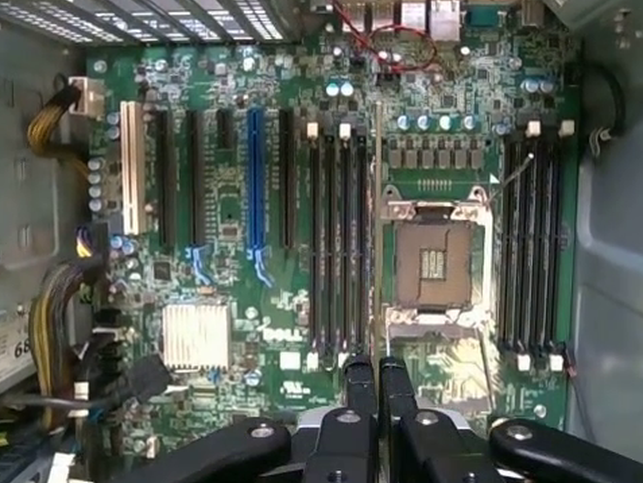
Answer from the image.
What's the camera's distance to the point at (456, 335)? (in inches) Leave out the unit.
13.6
Looking at this photo, what's the depth of the point at (293, 263)? (in inches) Leave out the unit.
14.1
Given the point at (158, 45) and the point at (448, 479), return the one closer to the camera.
point at (448, 479)
Checking: how far is the point at (283, 255) from my camera right now? (in inches) Leave out the unit.
14.0
Find which of the point at (53, 112) and the point at (179, 84) lies farther from the camera.
point at (179, 84)
